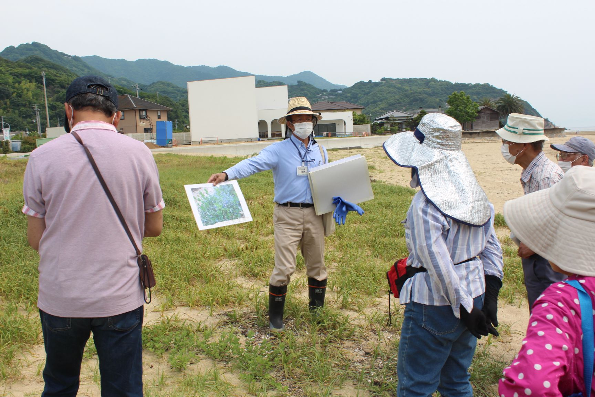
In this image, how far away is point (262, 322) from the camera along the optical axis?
11.7 feet

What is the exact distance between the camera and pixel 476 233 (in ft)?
6.34

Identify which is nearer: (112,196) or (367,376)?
(112,196)

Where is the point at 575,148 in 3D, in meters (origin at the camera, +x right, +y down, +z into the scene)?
(2.05, -0.37, 3.05)

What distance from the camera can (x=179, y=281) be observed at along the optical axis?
4469 millimetres

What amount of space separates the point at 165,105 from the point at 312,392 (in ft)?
262

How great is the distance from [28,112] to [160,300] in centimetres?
7516

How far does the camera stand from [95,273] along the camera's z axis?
5.58 feet

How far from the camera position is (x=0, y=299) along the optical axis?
4.09 metres

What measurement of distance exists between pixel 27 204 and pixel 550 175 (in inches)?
113

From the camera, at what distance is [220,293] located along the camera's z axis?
4.09m

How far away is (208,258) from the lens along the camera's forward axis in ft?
17.1

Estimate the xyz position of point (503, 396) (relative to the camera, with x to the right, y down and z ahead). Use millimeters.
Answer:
(588, 565, 1182)

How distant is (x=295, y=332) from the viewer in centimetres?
342

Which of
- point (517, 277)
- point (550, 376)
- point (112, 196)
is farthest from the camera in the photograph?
point (517, 277)

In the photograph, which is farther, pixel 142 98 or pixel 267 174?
pixel 142 98

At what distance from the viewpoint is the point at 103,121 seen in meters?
1.82

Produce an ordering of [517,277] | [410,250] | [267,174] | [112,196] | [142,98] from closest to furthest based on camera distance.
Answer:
[112,196]
[410,250]
[517,277]
[267,174]
[142,98]

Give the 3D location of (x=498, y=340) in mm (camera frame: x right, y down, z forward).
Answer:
(1634, 1157, 3375)

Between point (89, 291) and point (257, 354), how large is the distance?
64.2 inches

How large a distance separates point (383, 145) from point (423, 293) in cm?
76

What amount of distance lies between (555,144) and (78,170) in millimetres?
3739

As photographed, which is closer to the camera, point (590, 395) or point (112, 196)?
point (590, 395)
